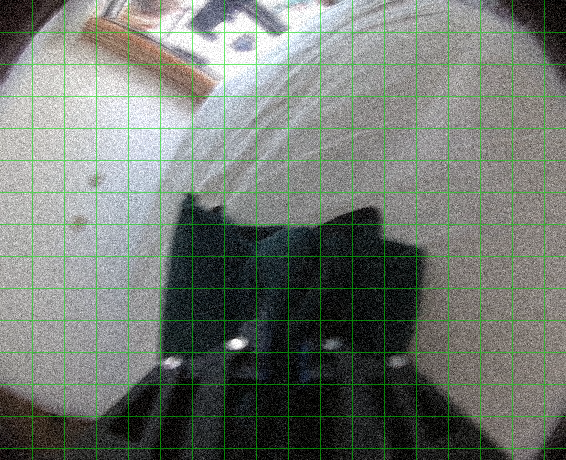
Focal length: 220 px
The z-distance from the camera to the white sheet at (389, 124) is 0.17 m.
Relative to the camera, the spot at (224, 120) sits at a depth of 0.52 m.
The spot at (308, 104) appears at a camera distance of 0.28 m.
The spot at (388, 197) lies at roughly 0.15 m from the camera.
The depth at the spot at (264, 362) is 0.07 m.
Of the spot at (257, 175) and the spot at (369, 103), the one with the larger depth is the spot at (257, 175).
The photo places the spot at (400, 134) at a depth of 0.16 m.
